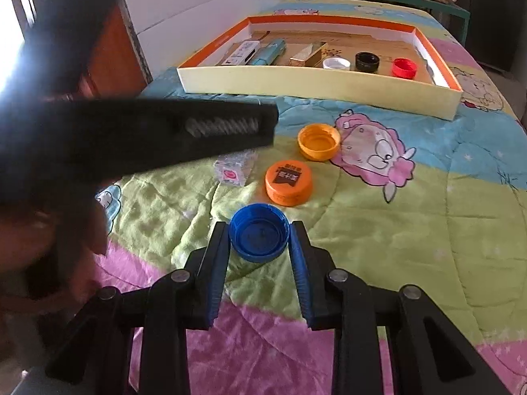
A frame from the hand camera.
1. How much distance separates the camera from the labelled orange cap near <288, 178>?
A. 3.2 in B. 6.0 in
B. 6.0 in
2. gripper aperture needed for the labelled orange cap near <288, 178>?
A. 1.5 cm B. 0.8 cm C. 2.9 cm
C. 2.9 cm
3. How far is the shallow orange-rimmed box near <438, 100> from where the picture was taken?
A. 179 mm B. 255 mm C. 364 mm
A. 179 mm
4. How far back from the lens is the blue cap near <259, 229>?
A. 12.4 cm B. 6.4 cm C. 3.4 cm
A. 12.4 cm
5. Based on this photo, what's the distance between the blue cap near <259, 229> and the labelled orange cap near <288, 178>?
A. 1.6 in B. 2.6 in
A. 1.6 in
